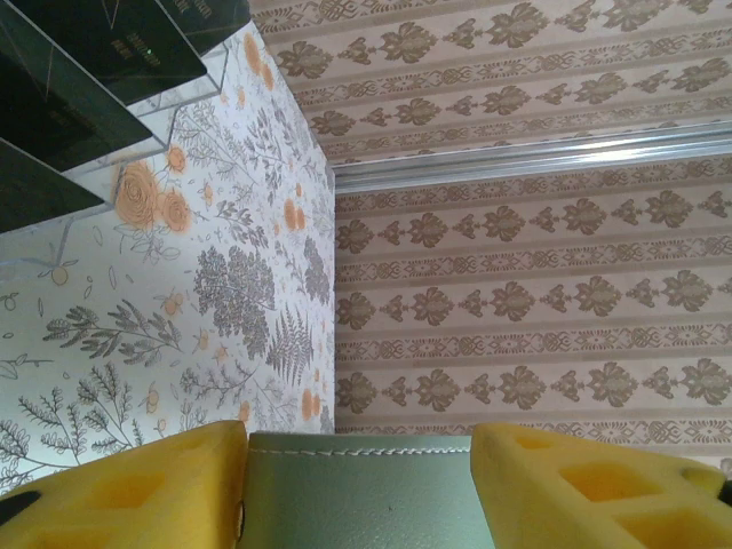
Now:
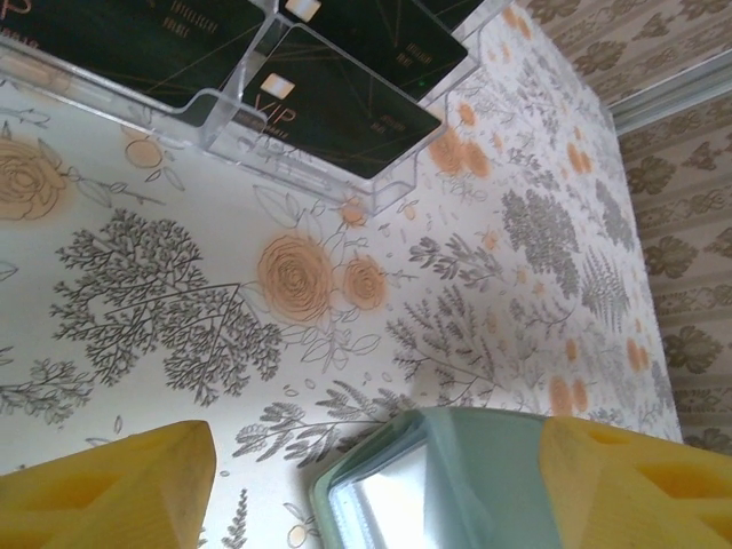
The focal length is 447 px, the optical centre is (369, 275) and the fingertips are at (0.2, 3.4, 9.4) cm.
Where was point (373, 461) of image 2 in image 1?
out of view
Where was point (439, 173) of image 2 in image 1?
[120, 226]
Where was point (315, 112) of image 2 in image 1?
out of view
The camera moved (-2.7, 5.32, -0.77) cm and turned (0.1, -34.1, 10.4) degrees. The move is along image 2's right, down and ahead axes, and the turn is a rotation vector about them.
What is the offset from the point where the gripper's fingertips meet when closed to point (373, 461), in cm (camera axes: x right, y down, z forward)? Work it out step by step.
Match in image 1: out of view, so can't triangulate
Estimated depth ≈ 18.3 cm
Right of the camera = (x - centre x) × depth / focal length = (373 - 369) × 18.3 / 447 = 0.2 cm
Down from the camera = (y - centre y) × depth / focal length = (461 - 275) × 18.3 / 447 = 7.6 cm
From the fingertips = (right, down, depth) - fingertips = (0.2, 7.6, 18.3) - (0.2, 3.4, 9.4) = (0.0, 4.2, 8.9) cm
Between the fingers? no
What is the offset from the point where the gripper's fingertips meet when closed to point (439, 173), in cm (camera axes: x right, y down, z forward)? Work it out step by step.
Match in image 1: (120, 226)
Lens distortion: small
Without the rotation = (120, 226) rotated by (-0.1, 34.1, -10.4) degrees = (403, 250)
Shift in y = 250 - 173 = 77 px
Pixels from centre = 250 - 275 = -25 px
Depth = (focal length × move down - pixels from centre × move ahead) / shift = (447 × 5.32 - (-25) × (-0.77)) / 77 = (2378.04 - 19.25) / 77 = 2358.79 / 77 = 30.6 cm
Right of the camera = (x - centre x) × depth / focal length = (439 - 369) × 30.6 / 447 = 4.8 cm
Down from the camera = (y - centre y) × depth / focal length = (173 - 275) × 30.6 / 447 = -7.0 cm
From the fingertips = (right, down, depth) - fingertips = (4.8, -7.0, 30.6) - (0.2, 3.4, 9.4) = (4.6, -10.4, 21.2) cm
Between the fingers? no
